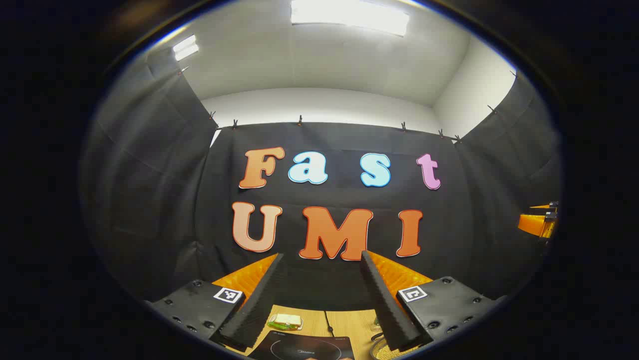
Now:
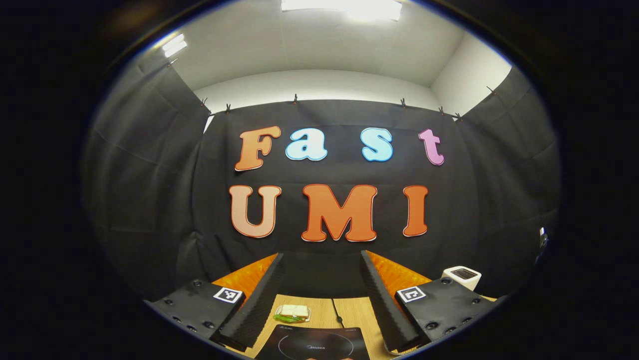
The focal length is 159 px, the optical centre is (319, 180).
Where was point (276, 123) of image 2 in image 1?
[280, 144]
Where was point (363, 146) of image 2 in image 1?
[362, 171]
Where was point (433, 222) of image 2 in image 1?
[426, 244]
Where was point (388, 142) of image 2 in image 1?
[386, 167]
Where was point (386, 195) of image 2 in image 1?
[381, 218]
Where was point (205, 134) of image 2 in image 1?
[212, 148]
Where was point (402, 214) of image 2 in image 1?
[396, 236]
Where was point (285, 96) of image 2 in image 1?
[290, 116]
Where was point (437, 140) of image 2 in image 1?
[435, 164]
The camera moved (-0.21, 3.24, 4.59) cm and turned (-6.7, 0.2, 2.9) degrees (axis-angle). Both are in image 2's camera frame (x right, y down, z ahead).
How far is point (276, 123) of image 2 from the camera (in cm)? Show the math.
Same point in image 1: (280, 144)
Lens distortion: too large to triangulate
Depth by eye ≈ 86.3 cm
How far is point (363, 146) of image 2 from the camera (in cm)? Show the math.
Same point in image 1: (362, 171)
Lens distortion: small
Without the rotation = (362, 171) rotated by (6.7, -0.2, -2.9) degrees = (361, 150)
Shift in y = 150 - 146 = 4 px, too small to triangulate
Depth by eye ≈ 77.3 cm
